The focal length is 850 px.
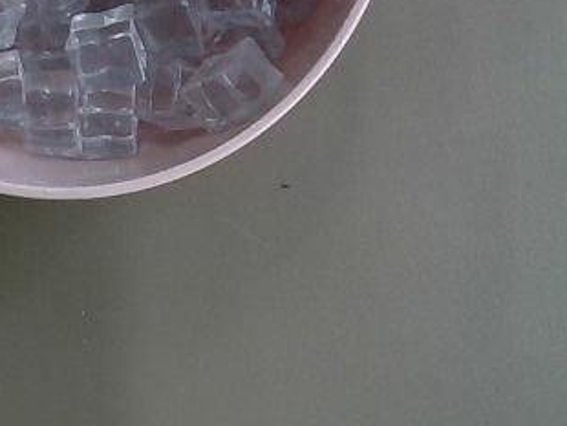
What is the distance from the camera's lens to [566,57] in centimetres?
35.4

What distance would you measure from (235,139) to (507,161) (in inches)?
5.65

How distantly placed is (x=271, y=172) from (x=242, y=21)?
7.9 centimetres

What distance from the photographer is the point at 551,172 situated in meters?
0.354

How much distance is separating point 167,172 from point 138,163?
3.8cm

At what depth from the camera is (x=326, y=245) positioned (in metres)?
0.347

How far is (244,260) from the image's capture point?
34.5 centimetres

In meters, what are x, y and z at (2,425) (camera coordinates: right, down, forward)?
(-0.117, 0.089, 0.338)

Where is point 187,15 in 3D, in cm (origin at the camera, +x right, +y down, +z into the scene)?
(-3.2, -6.5, 28.1)

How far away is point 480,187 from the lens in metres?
0.352

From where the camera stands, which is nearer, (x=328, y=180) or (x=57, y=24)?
(x=57, y=24)

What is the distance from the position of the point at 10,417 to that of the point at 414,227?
184mm

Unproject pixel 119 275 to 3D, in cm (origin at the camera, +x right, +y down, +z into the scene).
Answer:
(-6.7, 2.5, 34.2)

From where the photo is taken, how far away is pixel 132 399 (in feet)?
1.122

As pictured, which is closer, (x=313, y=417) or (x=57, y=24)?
(x=57, y=24)

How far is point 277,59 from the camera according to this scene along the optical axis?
28.2 centimetres

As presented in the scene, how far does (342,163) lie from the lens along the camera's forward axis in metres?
0.348

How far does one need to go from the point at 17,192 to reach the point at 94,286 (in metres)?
0.103

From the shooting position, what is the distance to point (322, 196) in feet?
1.140

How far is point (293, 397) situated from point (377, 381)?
0.035 m

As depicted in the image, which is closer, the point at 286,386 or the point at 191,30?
the point at 191,30
